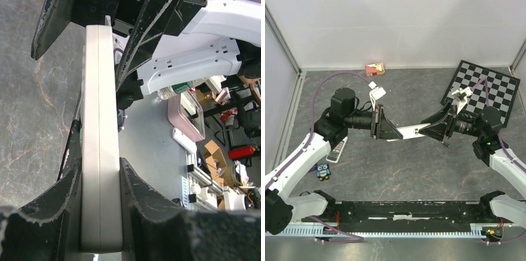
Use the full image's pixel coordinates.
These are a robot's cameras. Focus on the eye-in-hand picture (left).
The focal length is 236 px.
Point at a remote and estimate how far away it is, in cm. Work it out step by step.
Location: (99, 98)
Endpoints: (82, 139), (118, 139)
Span in the image = 118 − 82 = 36 px
Physical span ≈ 1.9 cm
Distance from the camera = focal length × physical span / span in the image = 236 × 1.9 / 36 = 12.5 cm
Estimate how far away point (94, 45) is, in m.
0.158
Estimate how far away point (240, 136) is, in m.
3.966
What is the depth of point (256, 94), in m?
2.892
